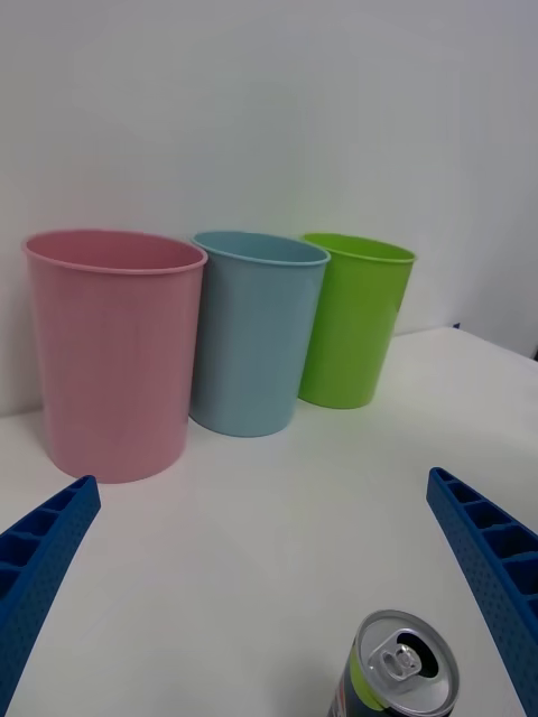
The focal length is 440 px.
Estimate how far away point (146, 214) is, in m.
0.515
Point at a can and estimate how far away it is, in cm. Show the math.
Location: (397, 663)
Opposite edges: (346, 663), (455, 663)
Apparent size = 455 − 346 = 109 px
Physical size ≈ 5.5 cm
Distance from the camera = focal length × physical size ÷ apparent size = 440 × 5.5 ÷ 109 = 22.2 cm
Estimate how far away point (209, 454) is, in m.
0.510
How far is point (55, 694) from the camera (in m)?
0.274
